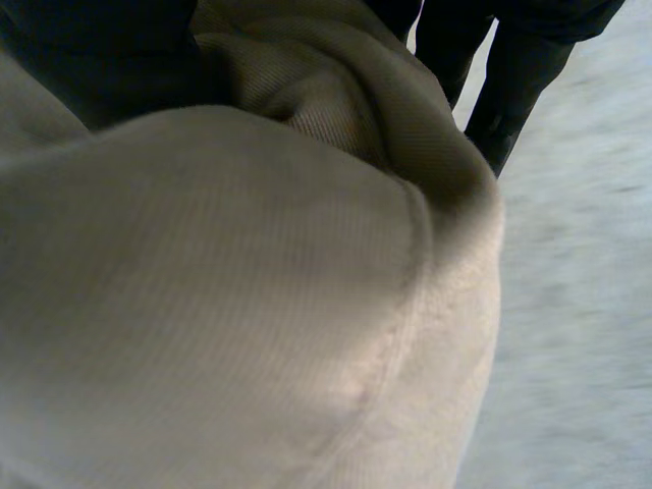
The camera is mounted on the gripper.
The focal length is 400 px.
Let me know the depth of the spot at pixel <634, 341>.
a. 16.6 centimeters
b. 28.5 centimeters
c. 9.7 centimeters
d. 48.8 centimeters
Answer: d
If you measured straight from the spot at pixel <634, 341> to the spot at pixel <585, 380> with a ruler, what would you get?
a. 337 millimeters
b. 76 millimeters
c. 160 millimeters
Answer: b
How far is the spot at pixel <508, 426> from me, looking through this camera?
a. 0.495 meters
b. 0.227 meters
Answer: a
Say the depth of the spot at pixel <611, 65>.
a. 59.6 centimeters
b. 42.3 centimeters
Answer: a
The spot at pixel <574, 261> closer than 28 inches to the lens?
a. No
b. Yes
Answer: b
